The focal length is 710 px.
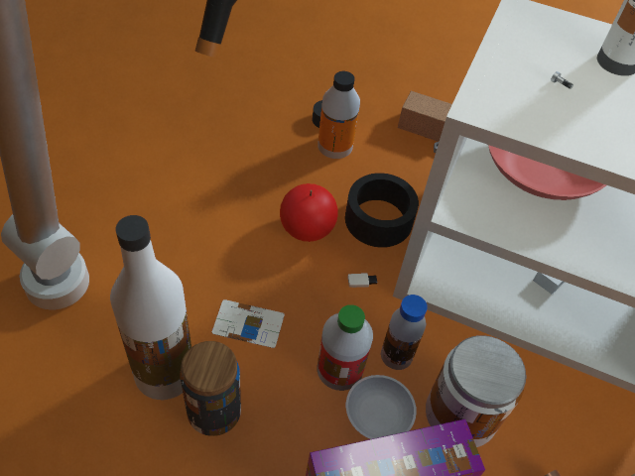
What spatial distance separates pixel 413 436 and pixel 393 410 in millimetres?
113

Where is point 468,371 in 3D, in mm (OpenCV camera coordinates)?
(164, 145, 781)

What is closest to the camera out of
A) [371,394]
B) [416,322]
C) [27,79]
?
[27,79]

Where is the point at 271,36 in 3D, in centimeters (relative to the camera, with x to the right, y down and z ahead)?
(-8.4, -36.9, 130.0)

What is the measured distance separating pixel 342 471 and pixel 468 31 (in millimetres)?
910

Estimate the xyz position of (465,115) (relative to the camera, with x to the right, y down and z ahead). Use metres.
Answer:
(0.147, -0.122, 0.716)

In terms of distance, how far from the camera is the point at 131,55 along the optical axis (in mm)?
1243

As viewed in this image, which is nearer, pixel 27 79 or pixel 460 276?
pixel 27 79

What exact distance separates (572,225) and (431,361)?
0.805 feet

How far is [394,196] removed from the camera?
106.8cm

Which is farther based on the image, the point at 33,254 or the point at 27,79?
the point at 33,254

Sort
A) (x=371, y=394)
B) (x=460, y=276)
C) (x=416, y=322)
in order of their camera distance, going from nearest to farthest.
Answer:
1. (x=416, y=322)
2. (x=371, y=394)
3. (x=460, y=276)

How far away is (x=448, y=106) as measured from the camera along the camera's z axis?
1152 mm

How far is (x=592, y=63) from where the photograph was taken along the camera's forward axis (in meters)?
0.78

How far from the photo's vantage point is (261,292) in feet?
3.19

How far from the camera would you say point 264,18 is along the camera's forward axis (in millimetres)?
1329

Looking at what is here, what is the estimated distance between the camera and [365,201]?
108.1 cm

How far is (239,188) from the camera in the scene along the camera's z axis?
3.541 feet

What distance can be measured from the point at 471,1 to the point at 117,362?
3.196 ft

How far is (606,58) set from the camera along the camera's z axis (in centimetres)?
76.6

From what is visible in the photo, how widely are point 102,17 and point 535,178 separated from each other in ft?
2.79

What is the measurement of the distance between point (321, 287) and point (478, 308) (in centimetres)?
21.2
